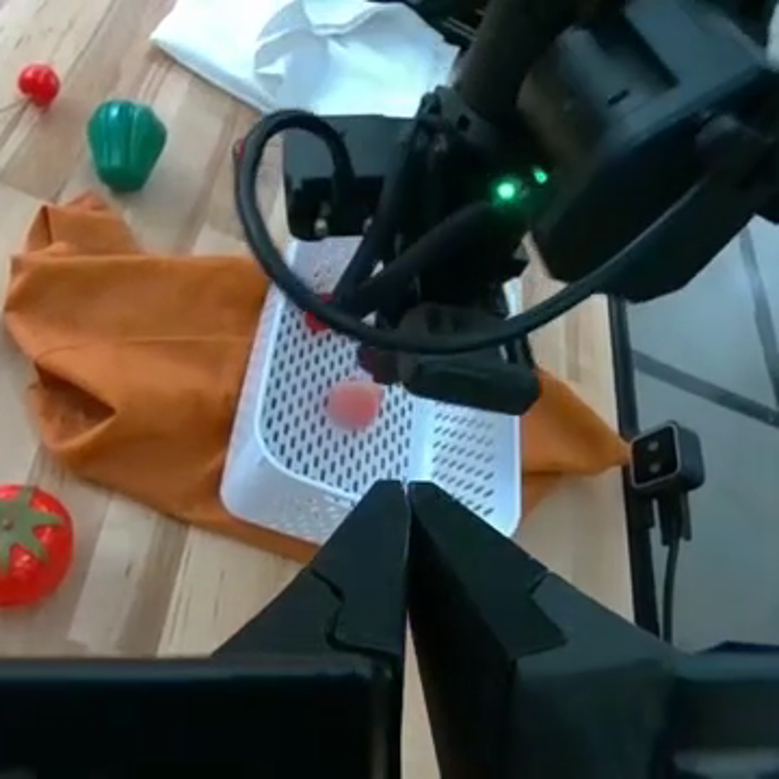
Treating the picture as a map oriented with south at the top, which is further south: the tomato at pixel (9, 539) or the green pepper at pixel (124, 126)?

The green pepper.

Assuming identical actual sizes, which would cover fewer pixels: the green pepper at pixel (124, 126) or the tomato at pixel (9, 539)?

The green pepper.

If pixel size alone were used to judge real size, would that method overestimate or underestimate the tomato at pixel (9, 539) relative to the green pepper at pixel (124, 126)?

Overestimate.

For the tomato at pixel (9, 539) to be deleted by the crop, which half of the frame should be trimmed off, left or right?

Left.

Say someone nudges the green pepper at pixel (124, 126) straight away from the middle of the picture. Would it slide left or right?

Left.

